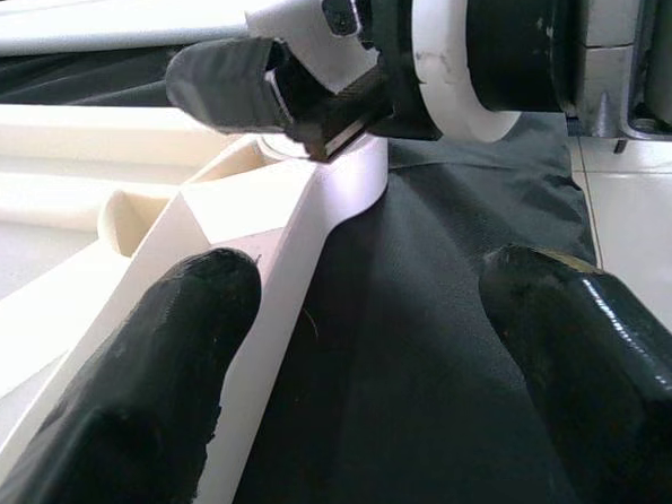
As for point column 389, row 235 and point column 505, row 72, the farther away is point column 389, row 235.
The distance of point column 505, row 72 from point column 556, row 15 is about 14 mm.
Point column 613, row 165 is farther from the camera than point column 55, row 63 by 609 mm.
